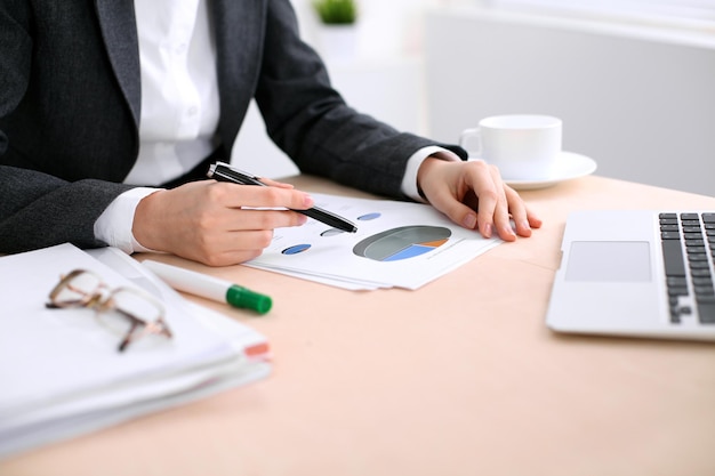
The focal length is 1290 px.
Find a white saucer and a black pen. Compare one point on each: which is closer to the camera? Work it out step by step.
White saucer: at (560, 172), depth ≈ 143.4 cm
Black pen: at (250, 179), depth ≈ 123.2 cm
Comparison: 123.2 < 143.4
Closer to the camera: black pen
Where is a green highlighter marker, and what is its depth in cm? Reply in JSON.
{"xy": [209, 287], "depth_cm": 111.3}
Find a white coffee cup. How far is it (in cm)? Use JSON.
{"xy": [516, 144], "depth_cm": 139.9}
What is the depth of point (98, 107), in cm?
143.3
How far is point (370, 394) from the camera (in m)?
0.965
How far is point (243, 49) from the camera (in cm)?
156.4
